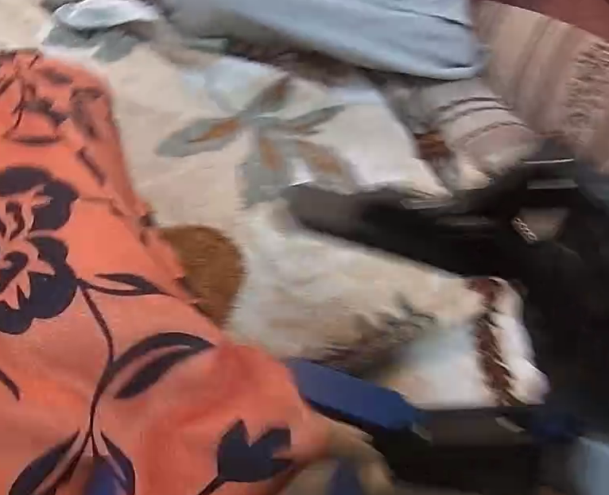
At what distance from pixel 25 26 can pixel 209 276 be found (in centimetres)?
27.0

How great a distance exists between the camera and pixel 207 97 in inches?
14.09

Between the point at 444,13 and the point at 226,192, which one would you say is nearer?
the point at 226,192

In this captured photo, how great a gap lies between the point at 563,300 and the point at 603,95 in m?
0.505

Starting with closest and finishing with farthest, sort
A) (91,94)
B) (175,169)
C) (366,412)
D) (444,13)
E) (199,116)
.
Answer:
1. (366,412)
2. (91,94)
3. (175,169)
4. (199,116)
5. (444,13)

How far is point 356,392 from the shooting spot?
167 millimetres

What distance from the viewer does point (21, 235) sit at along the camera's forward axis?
0.143 m

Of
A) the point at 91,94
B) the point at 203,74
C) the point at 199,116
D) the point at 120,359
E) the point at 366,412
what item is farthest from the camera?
the point at 203,74

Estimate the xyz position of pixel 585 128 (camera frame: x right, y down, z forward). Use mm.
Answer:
(334, -154, 499)

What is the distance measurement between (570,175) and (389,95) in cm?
42.0

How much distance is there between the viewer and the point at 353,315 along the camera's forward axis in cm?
28.0

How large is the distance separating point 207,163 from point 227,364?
0.187 m

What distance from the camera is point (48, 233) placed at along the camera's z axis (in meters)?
0.148

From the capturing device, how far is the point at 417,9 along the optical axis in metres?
0.445

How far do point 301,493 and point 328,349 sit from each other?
84 millimetres

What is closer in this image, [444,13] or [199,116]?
[199,116]

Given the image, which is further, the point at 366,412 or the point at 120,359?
the point at 366,412

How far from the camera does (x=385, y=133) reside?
1.495 feet

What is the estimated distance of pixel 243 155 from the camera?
32.9 cm

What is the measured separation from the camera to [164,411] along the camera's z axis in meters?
0.132

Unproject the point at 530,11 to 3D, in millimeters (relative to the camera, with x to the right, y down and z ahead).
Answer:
(317, -333, 563)

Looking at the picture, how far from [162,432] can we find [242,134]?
253mm

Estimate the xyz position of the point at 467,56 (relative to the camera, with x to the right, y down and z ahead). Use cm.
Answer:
(19.5, -22.8, 51.9)
